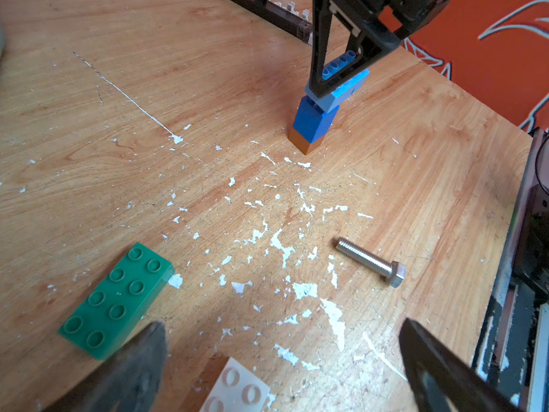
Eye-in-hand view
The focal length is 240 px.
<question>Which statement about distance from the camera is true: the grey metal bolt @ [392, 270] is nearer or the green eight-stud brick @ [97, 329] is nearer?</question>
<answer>the green eight-stud brick is nearer</answer>
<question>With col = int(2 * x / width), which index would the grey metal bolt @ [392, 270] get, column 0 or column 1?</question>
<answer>column 1</answer>
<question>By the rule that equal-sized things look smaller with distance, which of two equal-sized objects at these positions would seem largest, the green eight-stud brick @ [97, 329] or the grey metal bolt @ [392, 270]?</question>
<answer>the green eight-stud brick</answer>
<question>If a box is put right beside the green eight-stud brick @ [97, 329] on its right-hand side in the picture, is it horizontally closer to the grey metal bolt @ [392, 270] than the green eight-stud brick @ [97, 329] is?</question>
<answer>yes</answer>
